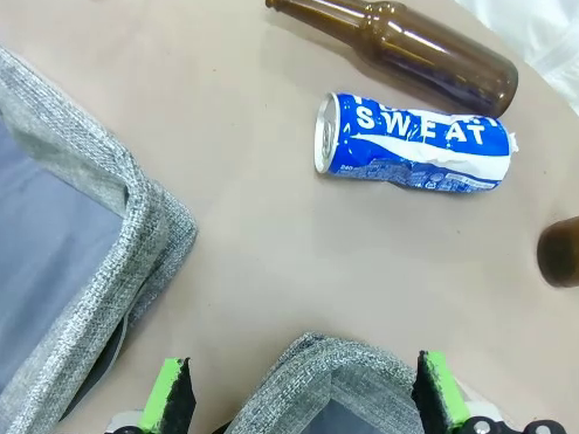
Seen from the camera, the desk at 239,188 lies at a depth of 27.4 centimetres.
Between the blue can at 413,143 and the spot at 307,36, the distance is 12.6 centimetres.
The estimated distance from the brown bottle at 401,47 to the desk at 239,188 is 14.8 centimetres.
